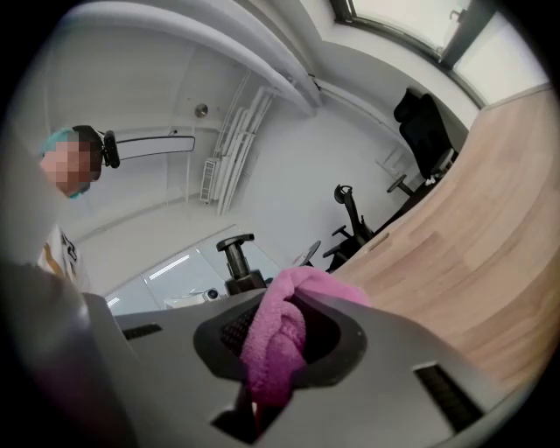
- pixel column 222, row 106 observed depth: 1.67 metres.
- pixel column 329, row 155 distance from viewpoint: 1.77 metres.
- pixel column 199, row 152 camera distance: 2.04 metres.
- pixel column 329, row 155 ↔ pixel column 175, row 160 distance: 2.55 metres.
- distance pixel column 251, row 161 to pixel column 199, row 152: 1.02 metres.
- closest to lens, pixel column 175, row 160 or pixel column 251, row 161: Pixel column 175, row 160.
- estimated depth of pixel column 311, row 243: 2.42 metres.
